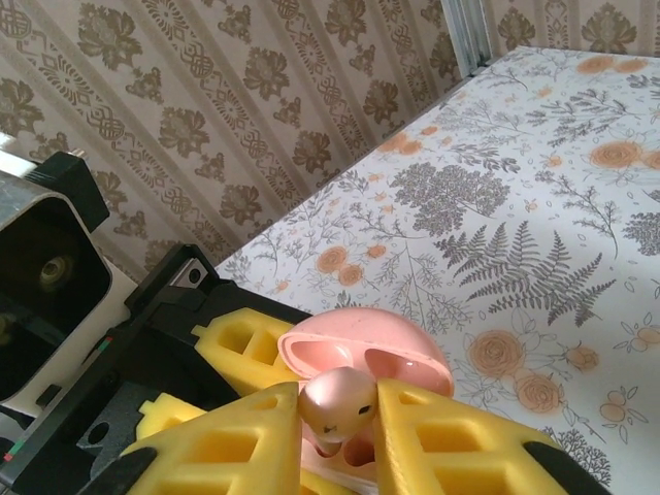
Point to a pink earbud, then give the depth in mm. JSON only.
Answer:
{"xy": [338, 403], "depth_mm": 79}

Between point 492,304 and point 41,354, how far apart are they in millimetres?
315

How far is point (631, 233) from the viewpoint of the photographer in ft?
1.061

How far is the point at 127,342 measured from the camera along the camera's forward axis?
129 mm

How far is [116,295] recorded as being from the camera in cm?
14.5

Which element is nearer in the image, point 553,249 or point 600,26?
point 553,249

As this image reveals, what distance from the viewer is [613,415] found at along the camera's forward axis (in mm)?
248

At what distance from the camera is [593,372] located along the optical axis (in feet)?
0.881

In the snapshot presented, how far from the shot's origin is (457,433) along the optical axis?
0.234 ft

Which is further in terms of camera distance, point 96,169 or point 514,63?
point 514,63

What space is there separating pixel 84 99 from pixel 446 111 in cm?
47.6

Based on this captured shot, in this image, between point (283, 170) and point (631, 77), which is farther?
point (283, 170)

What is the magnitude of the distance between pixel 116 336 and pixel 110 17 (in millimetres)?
482

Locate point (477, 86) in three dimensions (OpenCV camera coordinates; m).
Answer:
(0.212, -0.236, 0.586)

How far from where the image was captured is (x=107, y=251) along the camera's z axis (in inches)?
22.79

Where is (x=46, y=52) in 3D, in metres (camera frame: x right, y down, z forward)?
(-0.325, -0.222, 0.452)

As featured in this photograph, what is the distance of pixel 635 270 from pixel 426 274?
0.166m

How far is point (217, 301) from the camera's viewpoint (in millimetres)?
137
